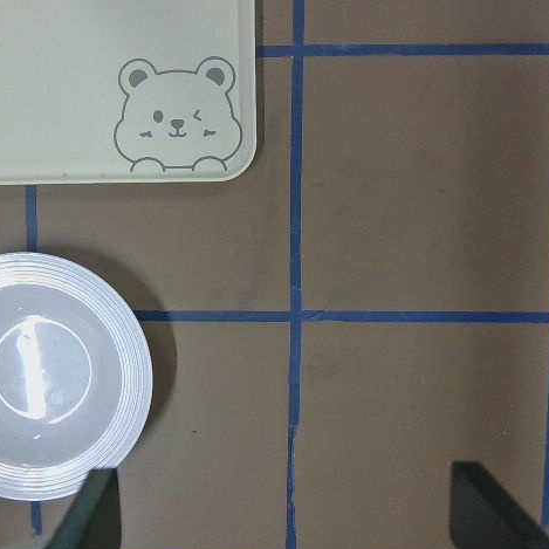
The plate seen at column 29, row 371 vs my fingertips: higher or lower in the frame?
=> higher
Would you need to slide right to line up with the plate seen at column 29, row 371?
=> no
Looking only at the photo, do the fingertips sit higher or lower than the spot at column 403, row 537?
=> higher
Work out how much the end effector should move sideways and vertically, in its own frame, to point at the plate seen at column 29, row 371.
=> 21.0 centimeters left, then 6.5 centimeters down
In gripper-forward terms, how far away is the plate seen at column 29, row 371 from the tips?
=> about 34.1 centimeters
